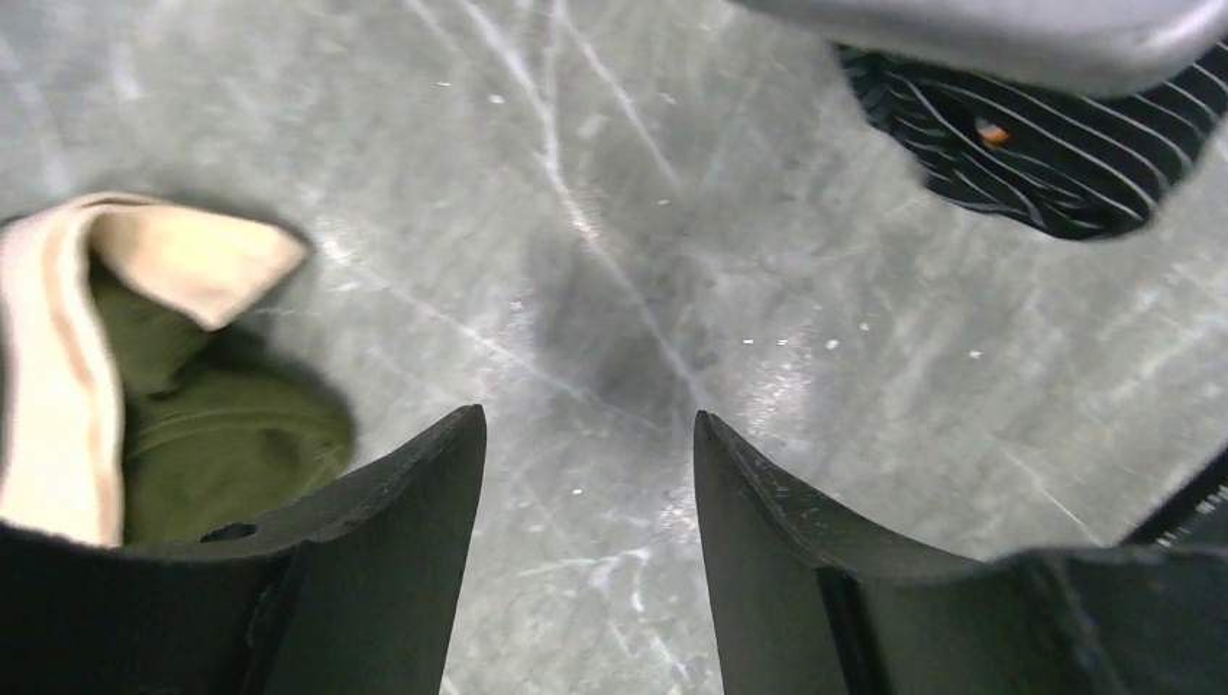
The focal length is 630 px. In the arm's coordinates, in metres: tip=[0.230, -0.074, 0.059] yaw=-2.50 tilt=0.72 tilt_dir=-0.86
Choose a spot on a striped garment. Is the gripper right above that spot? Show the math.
Striped garment: pixel (1067, 162)
Where the gripper would land: (603, 377)
Gap right in the picture: about 0.108 m
Gap up in the picture: about 0.063 m
Picture right, in the arm's axes = (cos(yaw), sin(yaw)) = (cos(-2.50), sin(-2.50)) = (-0.801, -0.598)
Picture up, in the arm's axes = (-sin(yaw), cos(yaw)) = (0.598, -0.801)
Move = gap right * picture right + gap up * picture up = 0.108 * (-0.801, -0.598) + 0.063 * (0.598, -0.801) = (-0.049, -0.115) m
Target = tip + move = (0.230, -0.074) + (-0.049, -0.115) = (0.181, -0.189) m
Length of the move = sqrt((-0.049)^2 + (-0.115)^2) = 0.125 m
Lined up (within 0.02 m)? 0.125 >= 0.02, so no
